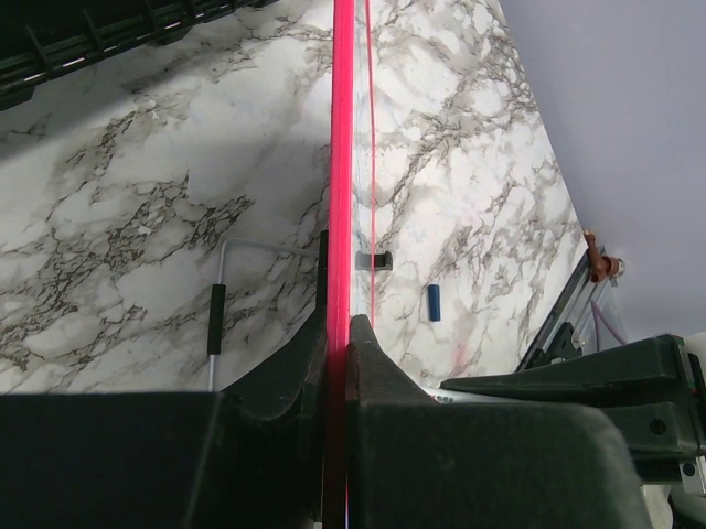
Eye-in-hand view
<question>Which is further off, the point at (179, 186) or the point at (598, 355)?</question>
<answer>point at (179, 186)</answer>
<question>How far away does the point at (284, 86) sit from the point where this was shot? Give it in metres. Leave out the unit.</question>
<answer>0.392</answer>
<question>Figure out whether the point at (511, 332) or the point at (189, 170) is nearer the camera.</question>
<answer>point at (189, 170)</answer>
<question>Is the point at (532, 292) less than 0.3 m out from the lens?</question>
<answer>no</answer>
